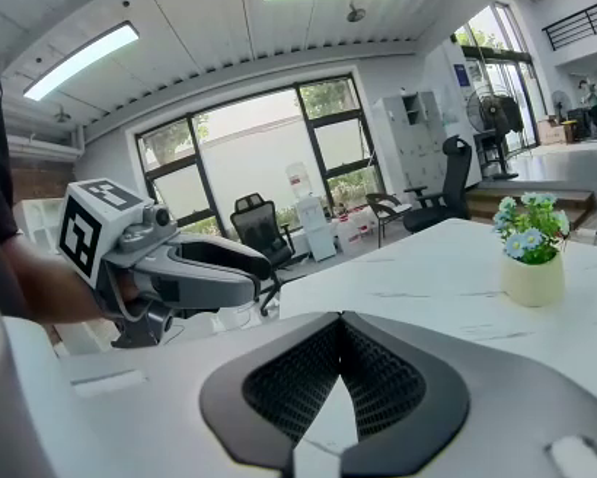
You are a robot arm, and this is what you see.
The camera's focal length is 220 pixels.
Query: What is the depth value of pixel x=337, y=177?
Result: Approximately 3.29 m
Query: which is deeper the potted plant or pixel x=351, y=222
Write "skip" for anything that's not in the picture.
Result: Pixel x=351, y=222
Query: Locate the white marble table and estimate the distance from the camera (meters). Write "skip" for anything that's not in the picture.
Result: x=446, y=271, 0.46 m
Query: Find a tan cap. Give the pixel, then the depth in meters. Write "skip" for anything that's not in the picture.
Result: skip
